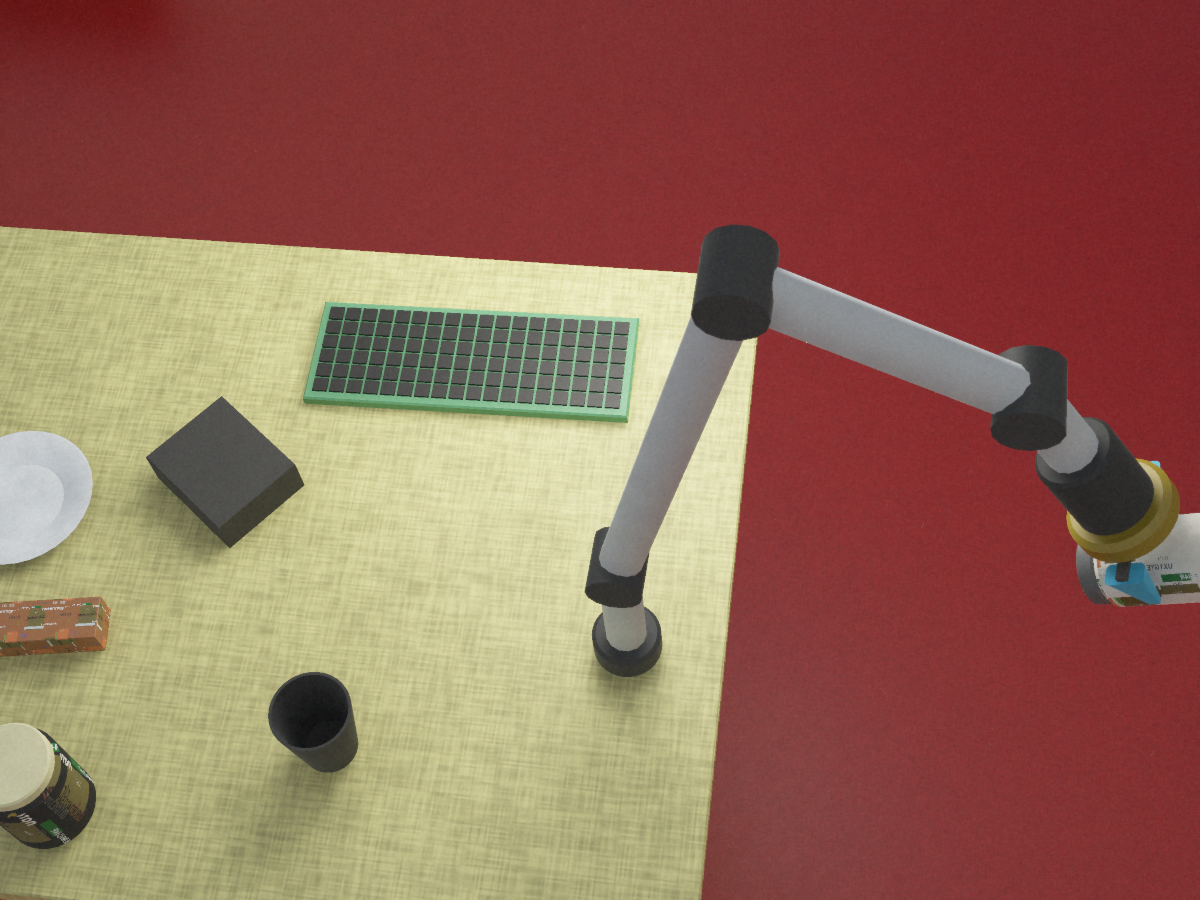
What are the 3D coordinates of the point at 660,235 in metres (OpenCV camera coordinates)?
(0.106, -0.377, 2.903)

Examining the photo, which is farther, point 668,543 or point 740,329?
point 668,543

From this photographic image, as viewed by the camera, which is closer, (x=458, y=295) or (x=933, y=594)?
(x=458, y=295)

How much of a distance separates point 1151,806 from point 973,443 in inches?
24.81

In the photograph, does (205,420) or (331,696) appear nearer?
(331,696)

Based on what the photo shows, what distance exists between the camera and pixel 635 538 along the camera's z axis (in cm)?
139.1

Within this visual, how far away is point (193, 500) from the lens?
1711 mm

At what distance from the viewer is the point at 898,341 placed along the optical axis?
43.81 inches

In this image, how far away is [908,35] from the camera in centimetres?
309.9

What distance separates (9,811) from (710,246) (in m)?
0.864

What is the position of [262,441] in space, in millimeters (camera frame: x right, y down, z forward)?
(-356, -9, 1741)

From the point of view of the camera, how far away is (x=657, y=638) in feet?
5.289

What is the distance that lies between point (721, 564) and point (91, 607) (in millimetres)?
640

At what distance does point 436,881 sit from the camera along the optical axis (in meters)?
1.540

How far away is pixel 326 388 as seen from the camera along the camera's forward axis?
180.5cm

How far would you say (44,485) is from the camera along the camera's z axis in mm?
1782

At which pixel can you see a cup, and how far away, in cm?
[315,721], 161.6 cm

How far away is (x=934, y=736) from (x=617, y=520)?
1.181m
